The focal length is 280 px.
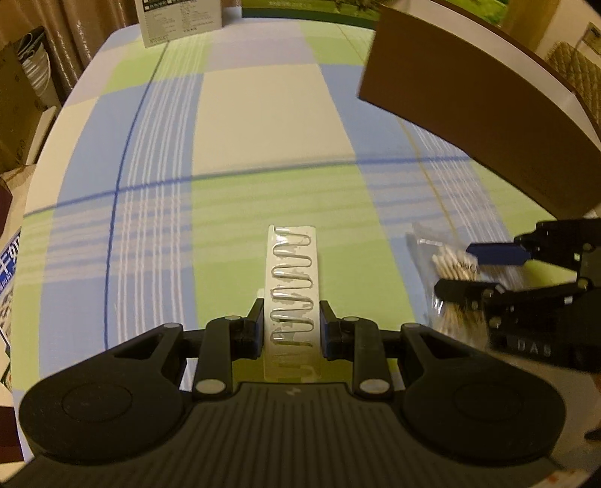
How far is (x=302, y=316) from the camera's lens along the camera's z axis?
0.447 feet

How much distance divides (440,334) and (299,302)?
7.3 cm

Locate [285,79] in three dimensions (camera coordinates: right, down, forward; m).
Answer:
(-0.011, -0.190, 0.293)

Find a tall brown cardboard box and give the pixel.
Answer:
[469, 105]

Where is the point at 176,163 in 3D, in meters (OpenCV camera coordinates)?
(-0.105, -0.069, 0.228)

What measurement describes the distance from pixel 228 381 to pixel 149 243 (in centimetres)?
16.5

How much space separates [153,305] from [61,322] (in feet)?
0.293

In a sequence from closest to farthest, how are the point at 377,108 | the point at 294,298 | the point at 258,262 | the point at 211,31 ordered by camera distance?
1. the point at 294,298
2. the point at 258,262
3. the point at 377,108
4. the point at 211,31

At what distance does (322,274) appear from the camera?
7.73 inches

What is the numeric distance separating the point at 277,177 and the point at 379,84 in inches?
6.25

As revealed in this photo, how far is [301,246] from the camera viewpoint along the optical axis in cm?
15.1

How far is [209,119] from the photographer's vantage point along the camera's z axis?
0.255 m

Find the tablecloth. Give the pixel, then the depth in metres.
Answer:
[262,112], 0.264 metres

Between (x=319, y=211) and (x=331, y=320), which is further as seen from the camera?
(x=319, y=211)

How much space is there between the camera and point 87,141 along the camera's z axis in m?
0.234

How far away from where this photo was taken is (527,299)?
4.37 inches

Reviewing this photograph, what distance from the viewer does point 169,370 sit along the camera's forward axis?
71 millimetres

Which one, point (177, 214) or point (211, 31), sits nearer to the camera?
point (177, 214)

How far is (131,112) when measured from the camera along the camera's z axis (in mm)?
255
